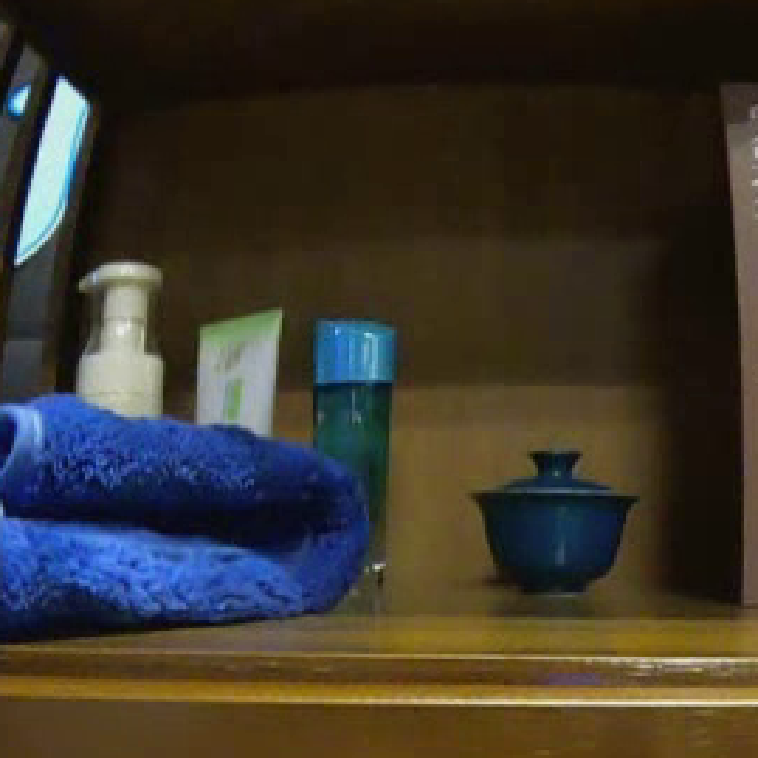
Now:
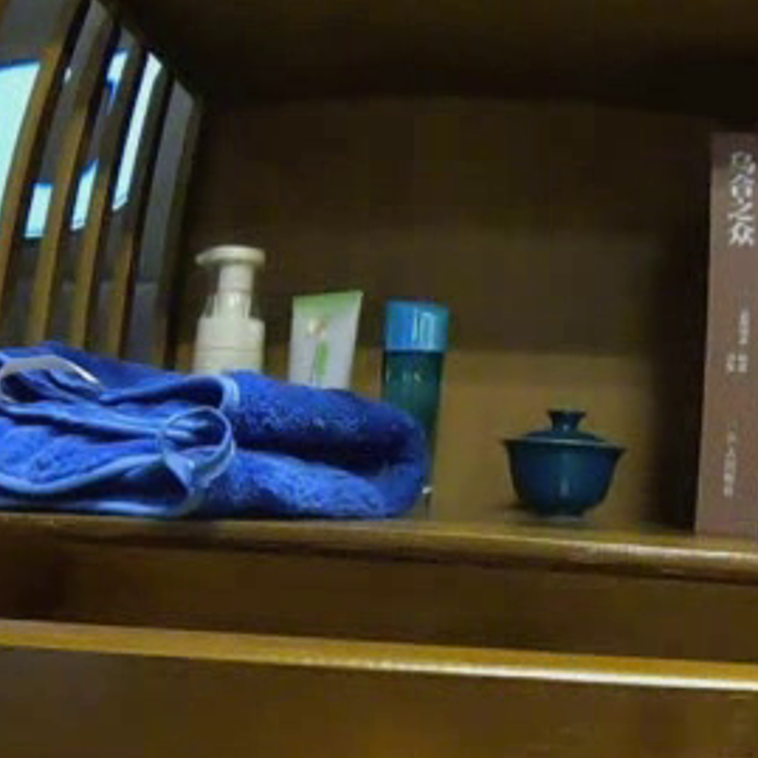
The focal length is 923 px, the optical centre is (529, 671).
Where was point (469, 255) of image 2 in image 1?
[422, 265]
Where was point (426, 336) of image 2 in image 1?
[368, 364]
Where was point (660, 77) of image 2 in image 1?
[641, 43]
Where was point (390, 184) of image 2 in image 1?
[320, 188]
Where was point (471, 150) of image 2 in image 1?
[418, 144]
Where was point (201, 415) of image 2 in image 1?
out of view
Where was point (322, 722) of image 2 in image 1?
moved
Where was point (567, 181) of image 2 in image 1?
[536, 174]
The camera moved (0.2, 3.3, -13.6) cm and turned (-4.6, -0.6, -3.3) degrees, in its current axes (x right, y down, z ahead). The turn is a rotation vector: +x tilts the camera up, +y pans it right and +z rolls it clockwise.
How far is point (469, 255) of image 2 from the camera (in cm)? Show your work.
Same point in image 1: (422, 265)
Lens distortion: too large to triangulate
Depth ~ 59.3 cm
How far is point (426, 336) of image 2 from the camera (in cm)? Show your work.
Same point in image 1: (368, 364)
Lens distortion: too large to triangulate
Depth ~ 51.3 cm
